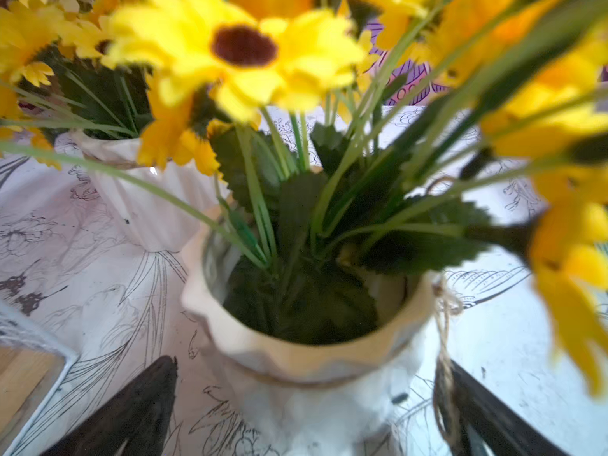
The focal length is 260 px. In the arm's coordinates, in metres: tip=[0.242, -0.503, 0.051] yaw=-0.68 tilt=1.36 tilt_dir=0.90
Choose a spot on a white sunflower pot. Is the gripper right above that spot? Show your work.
White sunflower pot: at (156, 226)
Going straight down, the gripper lands at: (313, 412)
Gap right in the image ≈ -0.105 m
Gap up in the image ≈ 0.096 m
Image right, in the arm's axes = (cos(yaw), sin(yaw)) = (cos(-0.68), sin(-0.68)) = (0.778, -0.629)
Image up, in the arm's axes = (-sin(yaw), cos(yaw)) = (0.629, 0.778)
Move = gap right × image right + gap up × image up = -0.105 × (0.778, -0.629) + 0.096 × (0.629, 0.778) = (-0.021, 0.141) m
Target = tip + move = (0.242, -0.503) + (-0.021, 0.141) = (0.221, -0.362) m
Distance to move = √((-0.021)² + 0.141²) = 0.143 m
Lined up (within 0.02 m)? 0.143 ≥ 0.02, so no
